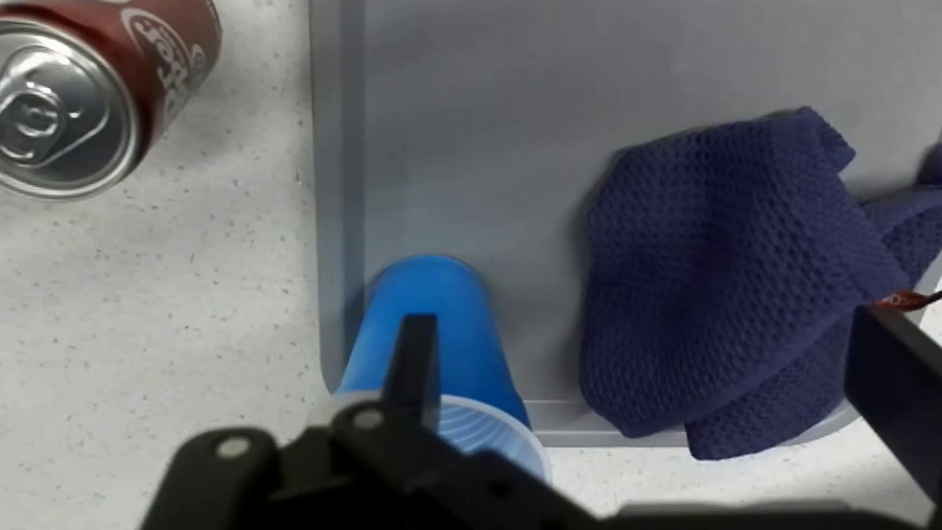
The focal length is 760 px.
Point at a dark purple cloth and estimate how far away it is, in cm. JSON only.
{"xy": [742, 253], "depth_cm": 30.3}
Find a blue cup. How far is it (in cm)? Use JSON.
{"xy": [426, 284], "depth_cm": 33.9}
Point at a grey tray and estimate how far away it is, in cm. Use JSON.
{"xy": [557, 23], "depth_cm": 31.5}
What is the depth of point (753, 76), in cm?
33.4
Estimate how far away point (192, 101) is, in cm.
32.0
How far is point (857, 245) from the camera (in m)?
0.281
